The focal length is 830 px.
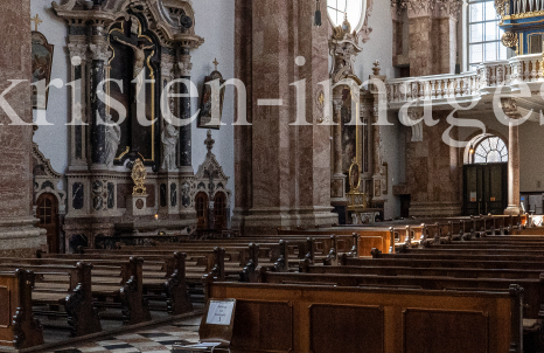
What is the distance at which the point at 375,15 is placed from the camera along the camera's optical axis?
23642 millimetres

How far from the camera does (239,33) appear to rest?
17.9m

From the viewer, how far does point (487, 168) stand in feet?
83.2

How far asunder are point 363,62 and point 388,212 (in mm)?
4467

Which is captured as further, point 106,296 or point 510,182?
point 510,182

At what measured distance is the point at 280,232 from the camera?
16.1m

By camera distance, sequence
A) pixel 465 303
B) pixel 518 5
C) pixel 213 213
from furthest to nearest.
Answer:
pixel 518 5 → pixel 213 213 → pixel 465 303

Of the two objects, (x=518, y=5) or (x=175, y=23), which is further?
(x=518, y=5)

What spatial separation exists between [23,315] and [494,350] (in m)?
4.57

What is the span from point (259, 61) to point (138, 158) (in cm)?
381

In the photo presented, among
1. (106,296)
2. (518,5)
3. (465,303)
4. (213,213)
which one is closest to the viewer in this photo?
(465,303)

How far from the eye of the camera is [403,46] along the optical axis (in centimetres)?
2495

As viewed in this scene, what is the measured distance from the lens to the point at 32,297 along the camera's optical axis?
8609mm

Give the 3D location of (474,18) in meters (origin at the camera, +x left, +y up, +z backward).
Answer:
(-6.37, 4.97, -25.46)

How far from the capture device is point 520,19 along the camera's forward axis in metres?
21.8

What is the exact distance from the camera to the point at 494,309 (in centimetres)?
567

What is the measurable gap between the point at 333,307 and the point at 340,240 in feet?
25.5

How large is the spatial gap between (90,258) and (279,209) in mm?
7250

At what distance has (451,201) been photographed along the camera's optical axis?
2462 cm

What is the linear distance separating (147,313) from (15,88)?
3796 millimetres

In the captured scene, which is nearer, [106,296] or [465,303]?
[465,303]

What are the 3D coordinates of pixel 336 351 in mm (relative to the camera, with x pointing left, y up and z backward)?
(-495, -1300, -6352)

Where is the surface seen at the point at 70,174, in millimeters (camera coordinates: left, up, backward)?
(3223, 53, -14058)
